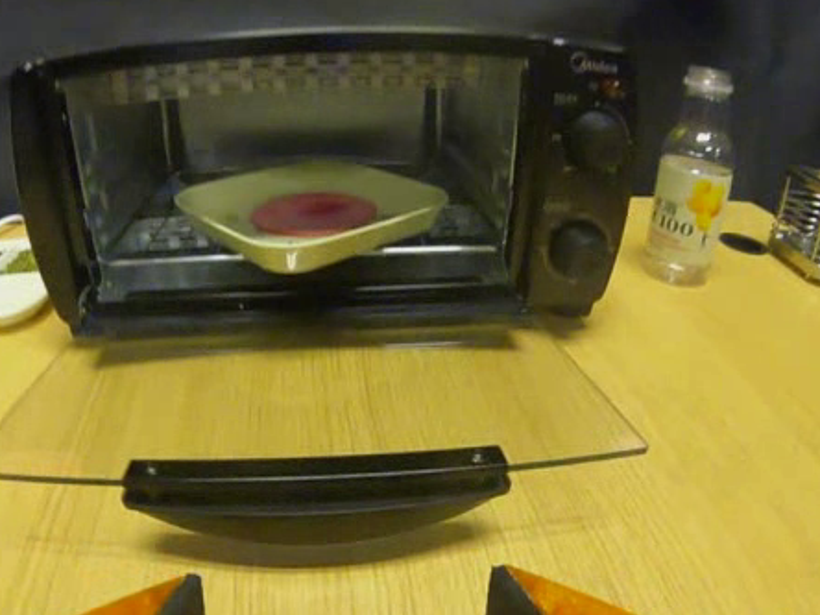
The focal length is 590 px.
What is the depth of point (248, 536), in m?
0.187
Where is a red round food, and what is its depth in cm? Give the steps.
Pixel: (303, 213)
Opposite edges: (252, 214), (377, 214)
Span in the image = 377 − 252 = 125 px
Actual span ≈ 7.3 cm
Depth = focal length × actual span ÷ span in the image = 590 × 7.3 ÷ 125 = 34.5 cm
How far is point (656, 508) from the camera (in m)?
0.220
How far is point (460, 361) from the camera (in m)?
0.318
